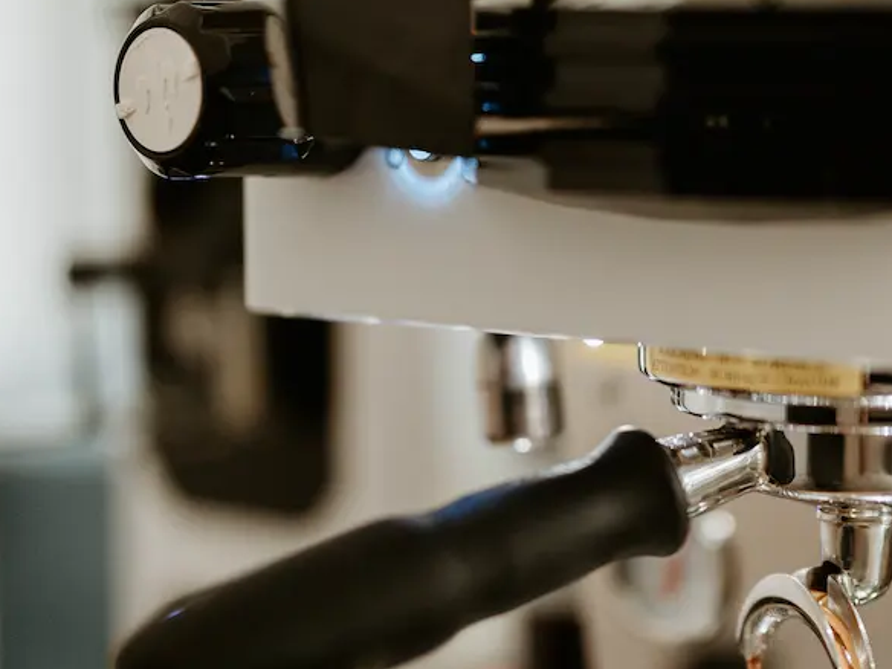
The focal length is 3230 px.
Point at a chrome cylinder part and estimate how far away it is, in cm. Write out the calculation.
Pixel: (520, 390)
Endpoints: (509, 335), (532, 448)
Apparent size = sqrt((532 - 509)^2 + (448 - 335)^2) = 115 px
Physical size ≈ 3.0 cm
Distance from the camera = focal length * physical size / apparent size = 3230 * 3.0 / 115 = 84.3 cm
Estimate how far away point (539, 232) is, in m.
0.70
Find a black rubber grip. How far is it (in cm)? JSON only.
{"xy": [396, 590], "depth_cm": 67.8}
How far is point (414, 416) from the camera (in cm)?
99.2
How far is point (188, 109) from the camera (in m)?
0.71
